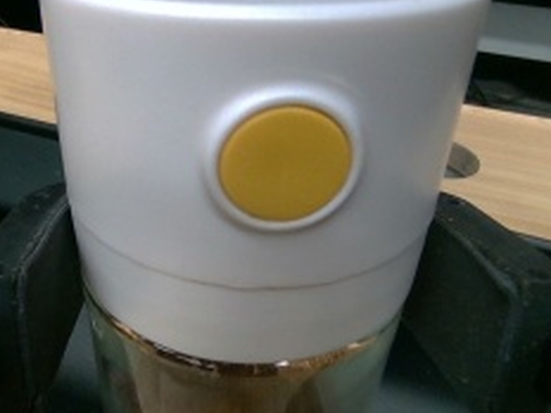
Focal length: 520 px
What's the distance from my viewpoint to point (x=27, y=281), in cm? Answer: 6.3
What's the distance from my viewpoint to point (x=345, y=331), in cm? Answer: 6.6
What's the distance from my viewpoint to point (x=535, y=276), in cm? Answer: 7.0
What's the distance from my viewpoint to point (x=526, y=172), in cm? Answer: 32.5
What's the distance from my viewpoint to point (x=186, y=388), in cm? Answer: 6.8
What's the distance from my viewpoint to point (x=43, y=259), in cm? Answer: 6.9
